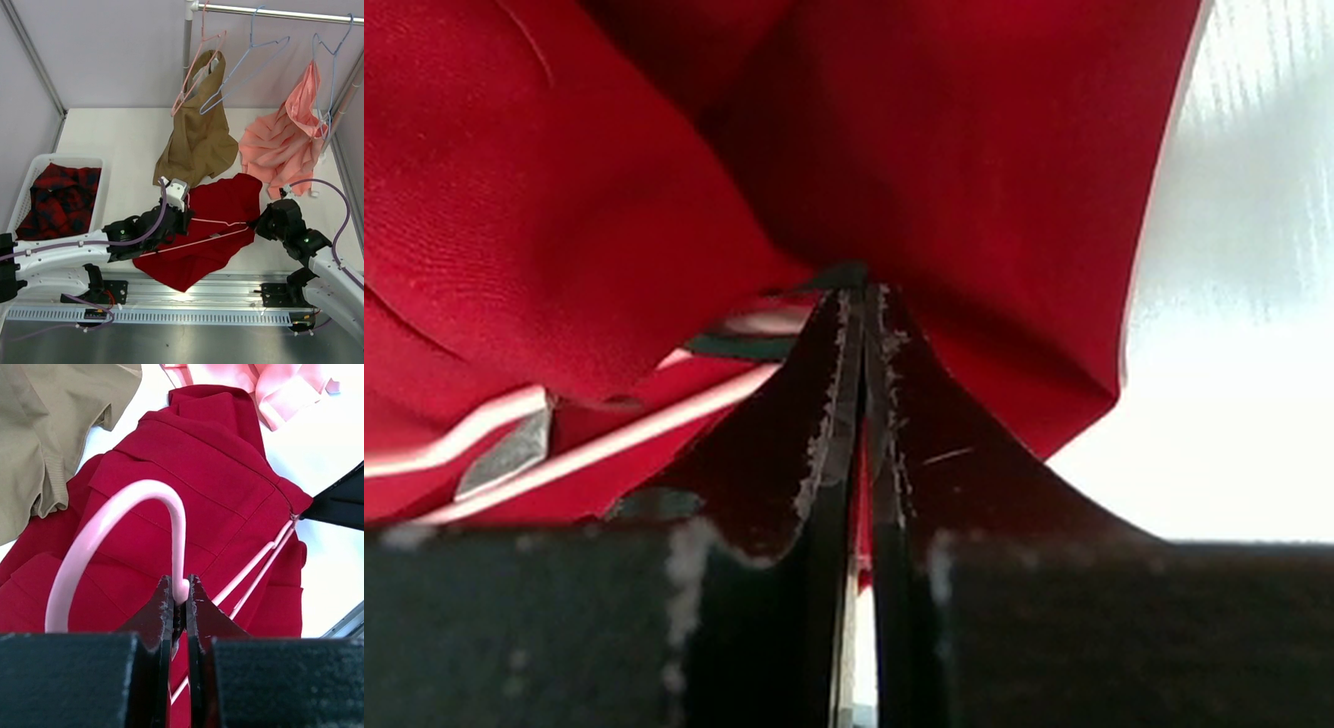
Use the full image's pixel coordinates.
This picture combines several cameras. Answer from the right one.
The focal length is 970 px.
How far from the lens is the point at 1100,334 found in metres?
0.19

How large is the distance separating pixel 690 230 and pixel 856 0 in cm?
6.6

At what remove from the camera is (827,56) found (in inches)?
7.74

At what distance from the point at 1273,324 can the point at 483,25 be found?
14.3 centimetres

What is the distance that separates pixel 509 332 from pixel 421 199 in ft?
0.08

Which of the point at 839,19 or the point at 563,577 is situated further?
the point at 839,19

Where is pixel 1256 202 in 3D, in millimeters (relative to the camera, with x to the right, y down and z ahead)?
(73, -29, 170)

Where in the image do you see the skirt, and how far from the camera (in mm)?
(558, 0), 156 mm

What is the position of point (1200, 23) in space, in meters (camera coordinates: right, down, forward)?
(0.063, -0.060, 0.168)

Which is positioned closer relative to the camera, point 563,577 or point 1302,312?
point 563,577

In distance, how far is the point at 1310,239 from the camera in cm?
16.7

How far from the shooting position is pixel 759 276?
0.533ft

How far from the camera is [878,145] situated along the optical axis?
0.20 metres

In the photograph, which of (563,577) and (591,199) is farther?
(591,199)

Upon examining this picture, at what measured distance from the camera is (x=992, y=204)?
19.0 centimetres

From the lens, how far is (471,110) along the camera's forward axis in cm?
14.7

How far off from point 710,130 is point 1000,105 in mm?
64

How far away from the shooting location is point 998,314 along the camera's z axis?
0.642 feet
